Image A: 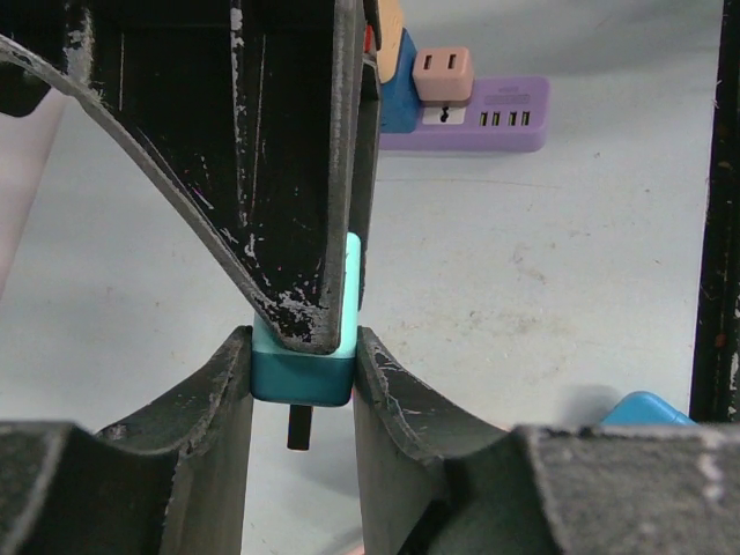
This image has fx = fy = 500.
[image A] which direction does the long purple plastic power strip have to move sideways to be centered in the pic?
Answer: left
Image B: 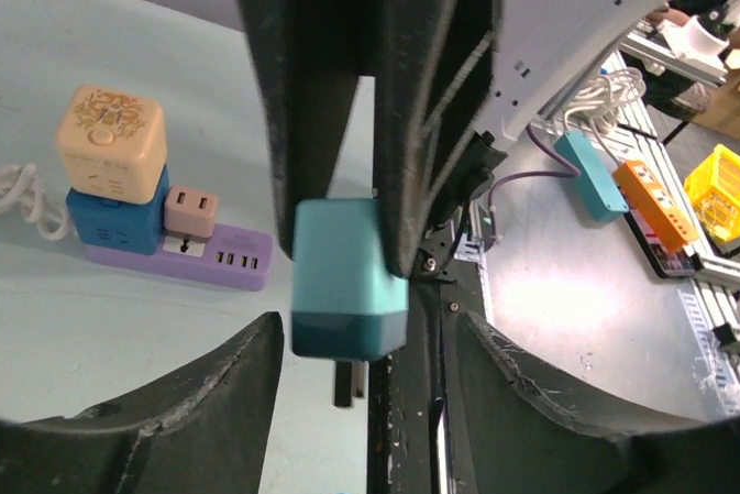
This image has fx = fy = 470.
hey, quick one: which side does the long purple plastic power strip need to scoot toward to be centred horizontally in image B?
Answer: right
